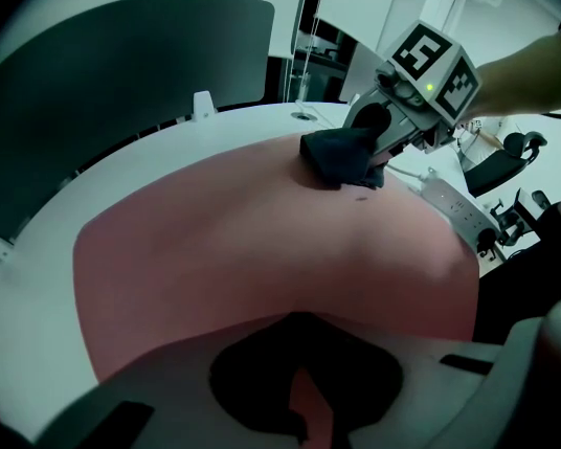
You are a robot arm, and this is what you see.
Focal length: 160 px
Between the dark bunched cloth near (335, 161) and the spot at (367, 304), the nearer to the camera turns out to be the spot at (367, 304).
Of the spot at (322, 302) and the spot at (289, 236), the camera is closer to the spot at (322, 302).
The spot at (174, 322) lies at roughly 103 millimeters from the camera.
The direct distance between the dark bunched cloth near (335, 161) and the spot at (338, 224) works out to 69 millimeters.
